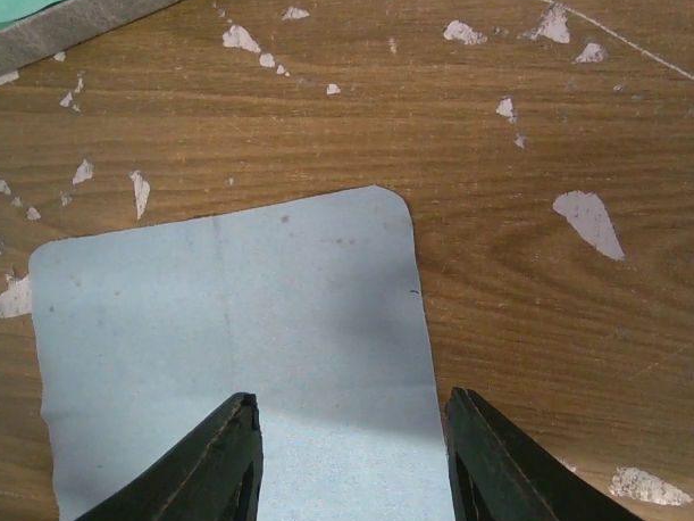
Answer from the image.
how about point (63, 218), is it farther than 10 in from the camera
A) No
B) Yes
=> A) No
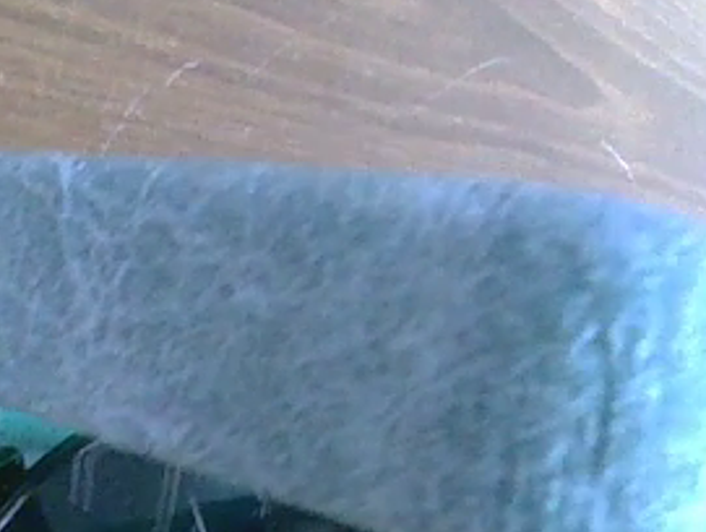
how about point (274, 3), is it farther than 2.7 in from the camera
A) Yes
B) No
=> A) Yes
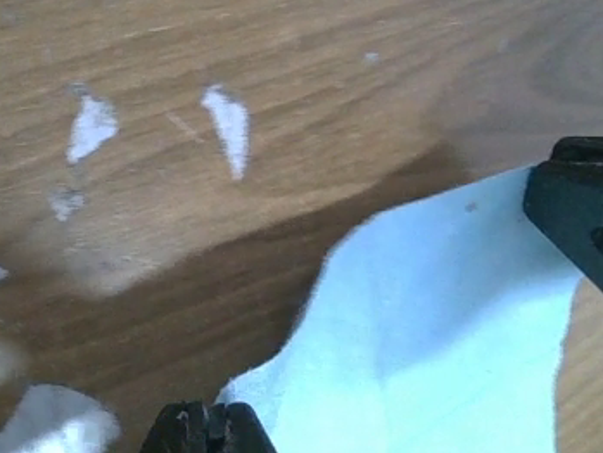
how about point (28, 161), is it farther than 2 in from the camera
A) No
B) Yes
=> B) Yes
